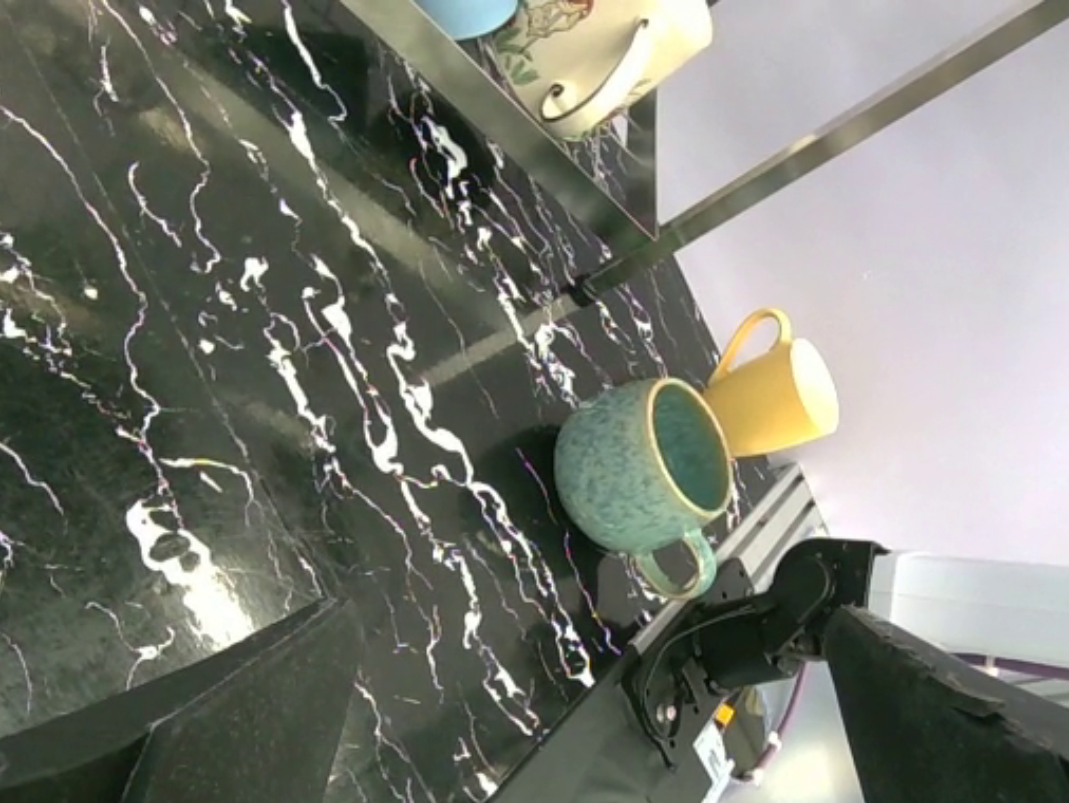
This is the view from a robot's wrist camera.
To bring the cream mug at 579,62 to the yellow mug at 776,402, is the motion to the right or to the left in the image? Right
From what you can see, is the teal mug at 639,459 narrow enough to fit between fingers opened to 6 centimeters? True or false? False
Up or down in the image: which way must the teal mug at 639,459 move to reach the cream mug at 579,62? Up
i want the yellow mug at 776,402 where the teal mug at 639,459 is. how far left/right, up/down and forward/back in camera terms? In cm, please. 11.6 centimeters left; 5.7 centimeters down; 17.0 centimeters back
